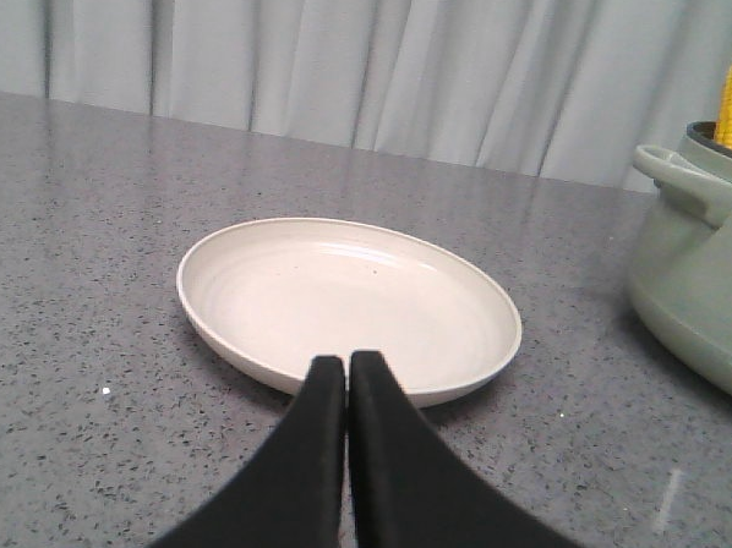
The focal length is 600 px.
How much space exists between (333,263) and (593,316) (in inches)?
7.32

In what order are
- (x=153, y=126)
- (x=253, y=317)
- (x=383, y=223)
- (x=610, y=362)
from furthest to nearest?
(x=153, y=126) > (x=383, y=223) > (x=610, y=362) > (x=253, y=317)

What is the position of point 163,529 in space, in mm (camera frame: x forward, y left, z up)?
(221, 72, -90)

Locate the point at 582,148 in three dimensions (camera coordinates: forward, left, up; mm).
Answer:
(762, -268, 156)

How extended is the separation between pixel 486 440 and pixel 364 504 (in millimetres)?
225

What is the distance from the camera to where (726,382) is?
0.34 metres

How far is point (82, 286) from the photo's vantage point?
353 mm

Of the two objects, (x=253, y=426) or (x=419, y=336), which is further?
(x=419, y=336)

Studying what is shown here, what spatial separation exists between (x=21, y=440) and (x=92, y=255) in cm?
17.0

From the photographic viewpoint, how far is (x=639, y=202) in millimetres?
750

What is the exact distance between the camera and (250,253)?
1.292 feet

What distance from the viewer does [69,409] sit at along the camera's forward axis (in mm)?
264

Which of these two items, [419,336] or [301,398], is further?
[419,336]

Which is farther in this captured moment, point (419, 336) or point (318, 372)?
point (419, 336)

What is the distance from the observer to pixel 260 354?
0.31m

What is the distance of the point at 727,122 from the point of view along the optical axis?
1.253 feet

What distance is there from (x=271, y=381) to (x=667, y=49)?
658 mm

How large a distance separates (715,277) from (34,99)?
71.0 centimetres

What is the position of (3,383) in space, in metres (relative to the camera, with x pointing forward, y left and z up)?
(0.271, 0.162, -0.049)

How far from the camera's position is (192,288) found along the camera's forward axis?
1.093ft

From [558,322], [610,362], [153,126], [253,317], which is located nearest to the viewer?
[253,317]

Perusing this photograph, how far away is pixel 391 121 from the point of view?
739 mm

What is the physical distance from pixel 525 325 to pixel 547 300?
52 millimetres
